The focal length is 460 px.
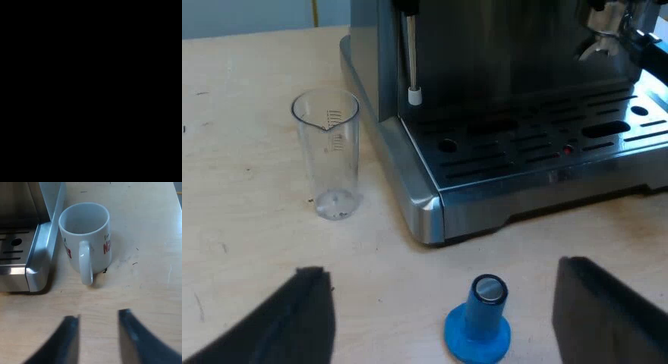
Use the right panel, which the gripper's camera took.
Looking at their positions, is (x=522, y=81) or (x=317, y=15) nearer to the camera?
(x=522, y=81)

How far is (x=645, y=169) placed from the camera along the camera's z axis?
44.8 centimetres

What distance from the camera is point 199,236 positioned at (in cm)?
40.5

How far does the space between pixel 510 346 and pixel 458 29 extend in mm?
276

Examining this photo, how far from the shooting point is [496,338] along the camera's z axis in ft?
1.10

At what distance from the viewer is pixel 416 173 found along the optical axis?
40.3 cm

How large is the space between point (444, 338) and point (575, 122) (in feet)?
0.85

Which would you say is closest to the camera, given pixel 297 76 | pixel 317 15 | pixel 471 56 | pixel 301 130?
pixel 301 130

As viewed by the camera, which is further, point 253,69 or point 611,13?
point 253,69

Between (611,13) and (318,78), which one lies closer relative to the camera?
(611,13)

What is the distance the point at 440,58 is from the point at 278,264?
0.23m

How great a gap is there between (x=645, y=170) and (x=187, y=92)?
20.33 inches

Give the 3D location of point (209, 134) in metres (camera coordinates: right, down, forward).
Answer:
(-0.240, -0.064, 0.502)

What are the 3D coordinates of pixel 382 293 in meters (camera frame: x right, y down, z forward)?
(-0.040, 0.083, 0.378)

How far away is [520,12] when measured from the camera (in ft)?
1.41

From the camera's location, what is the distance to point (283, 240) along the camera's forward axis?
1.341ft

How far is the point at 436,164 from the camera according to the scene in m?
0.41

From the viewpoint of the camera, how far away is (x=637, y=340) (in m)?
0.08

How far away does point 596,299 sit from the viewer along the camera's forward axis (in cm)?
9.3

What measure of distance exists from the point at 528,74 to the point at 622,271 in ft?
0.71

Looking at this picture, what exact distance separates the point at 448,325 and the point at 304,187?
204 millimetres

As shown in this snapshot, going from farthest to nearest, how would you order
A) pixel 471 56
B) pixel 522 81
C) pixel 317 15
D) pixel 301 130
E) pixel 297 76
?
pixel 317 15 > pixel 297 76 > pixel 522 81 > pixel 471 56 > pixel 301 130

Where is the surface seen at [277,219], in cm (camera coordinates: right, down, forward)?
(-14.1, 2.4, 42.5)
